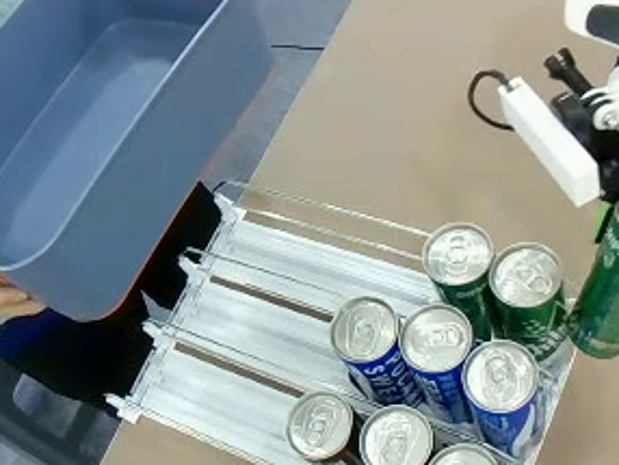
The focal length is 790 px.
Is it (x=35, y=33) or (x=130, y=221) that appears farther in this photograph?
(x=35, y=33)

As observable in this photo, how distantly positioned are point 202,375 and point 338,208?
0.211 metres

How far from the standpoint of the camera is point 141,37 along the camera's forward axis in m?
0.660

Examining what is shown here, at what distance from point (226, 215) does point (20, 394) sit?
115.2 centimetres

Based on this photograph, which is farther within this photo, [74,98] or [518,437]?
[74,98]

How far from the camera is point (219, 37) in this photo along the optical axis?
1.713ft

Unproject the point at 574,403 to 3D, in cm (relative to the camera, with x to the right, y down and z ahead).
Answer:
(22.1, 13.9, 61.2)

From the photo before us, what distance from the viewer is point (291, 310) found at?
729 mm

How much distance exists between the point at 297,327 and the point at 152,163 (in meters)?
0.265

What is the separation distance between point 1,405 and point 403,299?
3.513ft

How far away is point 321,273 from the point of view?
2.418ft

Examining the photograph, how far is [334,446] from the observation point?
525 mm

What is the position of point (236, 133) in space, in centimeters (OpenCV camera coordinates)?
(-19.8, -27.4, 212.0)

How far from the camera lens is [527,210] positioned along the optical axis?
2.343 ft

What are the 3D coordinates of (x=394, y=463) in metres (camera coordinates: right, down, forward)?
(0.058, 0.156, 0.508)

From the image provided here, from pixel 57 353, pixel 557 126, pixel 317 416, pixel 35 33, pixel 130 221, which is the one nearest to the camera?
pixel 557 126

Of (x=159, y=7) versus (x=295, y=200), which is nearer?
(x=159, y=7)

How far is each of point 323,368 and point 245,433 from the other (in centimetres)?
9.1

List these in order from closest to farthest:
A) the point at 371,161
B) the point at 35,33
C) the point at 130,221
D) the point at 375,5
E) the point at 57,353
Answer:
the point at 130,221 → the point at 35,33 → the point at 371,161 → the point at 57,353 → the point at 375,5

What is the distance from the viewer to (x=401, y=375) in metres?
0.559

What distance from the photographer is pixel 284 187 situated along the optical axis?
807 millimetres

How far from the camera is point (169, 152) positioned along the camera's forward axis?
51.8cm

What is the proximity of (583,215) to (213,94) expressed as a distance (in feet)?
1.195
